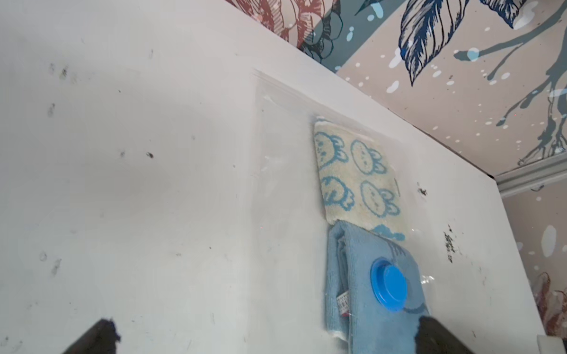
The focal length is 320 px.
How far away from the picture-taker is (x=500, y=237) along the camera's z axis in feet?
2.300

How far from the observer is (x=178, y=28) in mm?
359

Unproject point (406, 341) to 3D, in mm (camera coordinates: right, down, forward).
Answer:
(132, 165, 369)

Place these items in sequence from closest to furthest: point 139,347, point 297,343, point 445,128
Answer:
point 139,347 < point 297,343 < point 445,128

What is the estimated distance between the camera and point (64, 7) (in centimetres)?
28.1

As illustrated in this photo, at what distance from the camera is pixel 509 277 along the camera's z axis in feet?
2.155

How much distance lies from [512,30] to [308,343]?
20.96 inches

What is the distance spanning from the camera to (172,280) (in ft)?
0.864

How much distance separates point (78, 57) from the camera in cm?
27.4

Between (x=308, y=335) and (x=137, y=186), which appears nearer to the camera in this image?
(x=137, y=186)

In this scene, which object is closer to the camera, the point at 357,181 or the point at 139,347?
the point at 139,347

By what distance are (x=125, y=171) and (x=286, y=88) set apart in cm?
25.1

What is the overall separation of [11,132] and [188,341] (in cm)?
20.1

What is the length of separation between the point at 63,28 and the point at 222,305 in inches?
10.88

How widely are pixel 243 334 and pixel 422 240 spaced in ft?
1.128

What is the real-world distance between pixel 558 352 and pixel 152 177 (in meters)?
0.424

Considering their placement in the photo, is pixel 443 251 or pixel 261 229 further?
pixel 443 251

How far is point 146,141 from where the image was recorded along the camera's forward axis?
0.288 meters

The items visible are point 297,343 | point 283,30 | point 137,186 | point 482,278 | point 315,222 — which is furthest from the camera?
point 482,278

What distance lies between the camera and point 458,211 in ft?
2.075

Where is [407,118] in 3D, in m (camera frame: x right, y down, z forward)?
(0.257, -0.118, 0.678)

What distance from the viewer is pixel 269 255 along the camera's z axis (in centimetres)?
32.9

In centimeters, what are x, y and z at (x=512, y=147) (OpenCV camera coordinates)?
(51.6, -6.6, 75.3)
